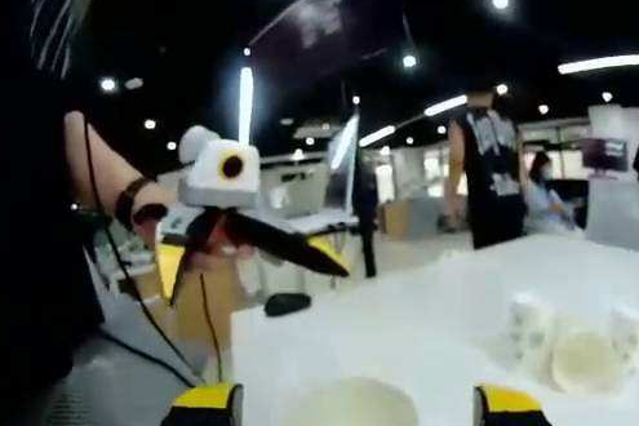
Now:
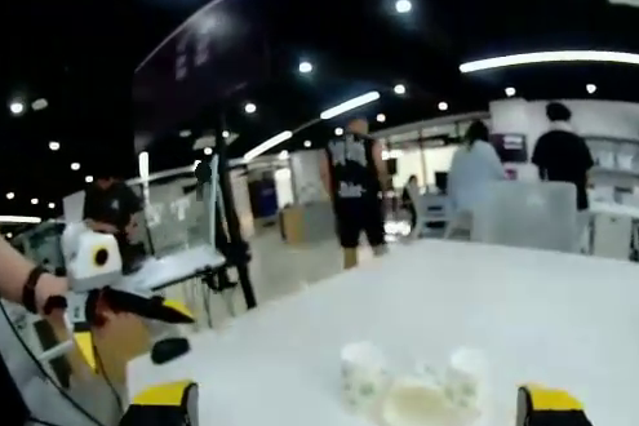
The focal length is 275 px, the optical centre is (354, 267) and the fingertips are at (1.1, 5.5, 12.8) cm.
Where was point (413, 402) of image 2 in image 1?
[581, 352]
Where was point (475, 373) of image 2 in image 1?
out of view
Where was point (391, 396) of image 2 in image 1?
[560, 346]
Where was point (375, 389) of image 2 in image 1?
[544, 338]
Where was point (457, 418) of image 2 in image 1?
[614, 376]
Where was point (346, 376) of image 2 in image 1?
[518, 323]
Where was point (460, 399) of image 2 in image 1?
[624, 350]
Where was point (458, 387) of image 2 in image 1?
[624, 337]
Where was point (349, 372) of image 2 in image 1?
[522, 318]
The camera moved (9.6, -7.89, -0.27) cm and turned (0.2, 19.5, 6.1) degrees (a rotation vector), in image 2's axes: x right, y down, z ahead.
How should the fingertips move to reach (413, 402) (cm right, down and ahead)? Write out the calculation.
In image 1: (581, 352)
Lens distortion: significant, but it mostly cancels in the depth
Without the rotation = (581, 352) rotated by (-0.2, -19.5, -6.1) degrees = (460, 322)
Disparity in y = 322 - 402 = -80 px
Pixels from centre = 322 - 267 = 55 px
Depth = (focal length * move down - pixels from centre * move ahead) / disparity = (275 * (-7.89) - 55 * (-0.27)) / (-80) = (-2169.75 - (-14.85)) / (-80) = -2154.9 / (-80) = 26.9 cm
Right of the camera: about 6.5 cm
Down from the camera: about 14.6 cm
From the fingertips = (right, down, depth) - fingertips = (6.5, 14.6, 26.9) - (1.1, 5.5, 12.8) = (5.4, 9.1, 14.1) cm
If I closed now, would that point be between the fingertips? no
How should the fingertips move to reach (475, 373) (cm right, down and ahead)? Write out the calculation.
In image 1: out of view, so can't triangulate
Estimated depth: about 24.1 cm
Right of the camera: about 12.1 cm
Down from the camera: about 10.6 cm
From the fingertips = (right, down, depth) - fingertips = (12.1, 10.6, 24.1) - (1.1, 5.5, 12.8) = (11.0, 5.1, 11.3) cm
If I closed now, would that point be between the fingertips? no
